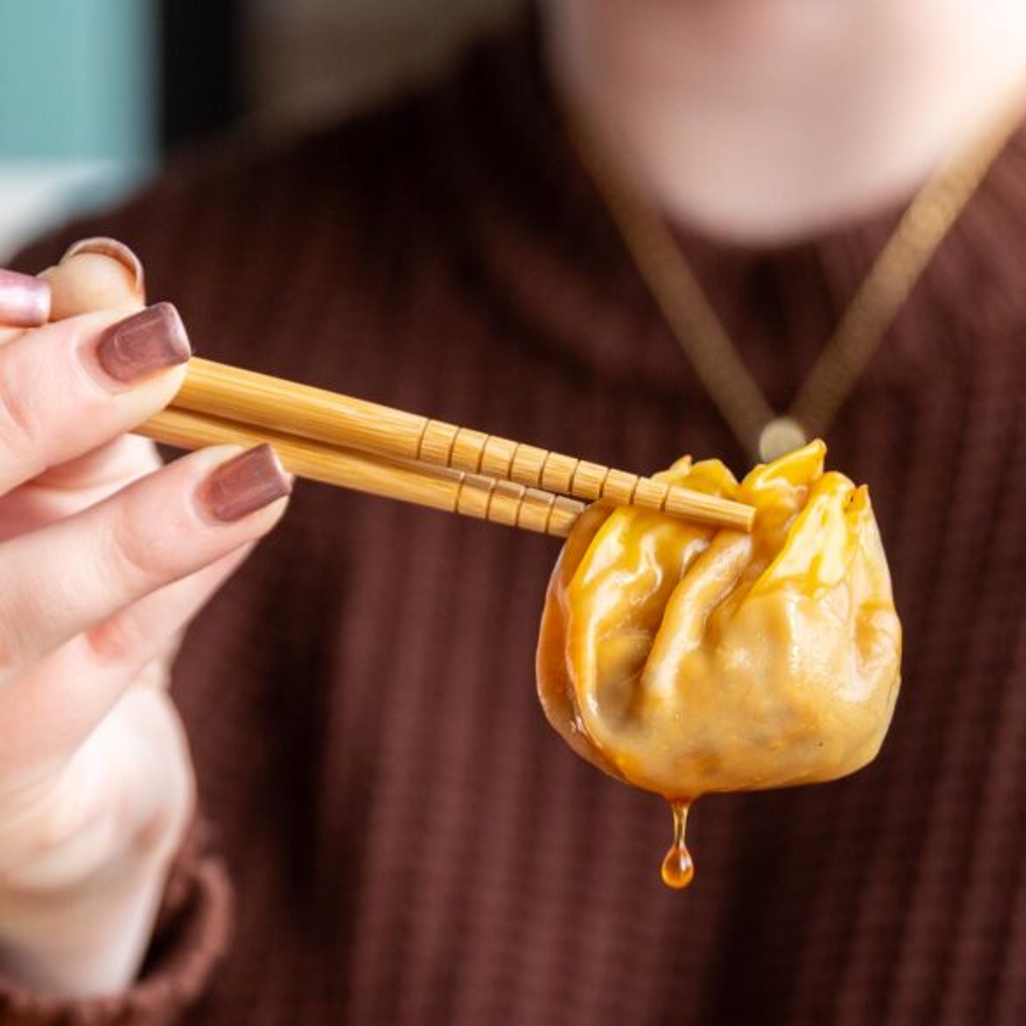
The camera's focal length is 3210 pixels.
**Question:** 30 mm: is the pleated dumpling wrapper wider than that?
[A] Yes [B] No
**Answer:** [A] Yes

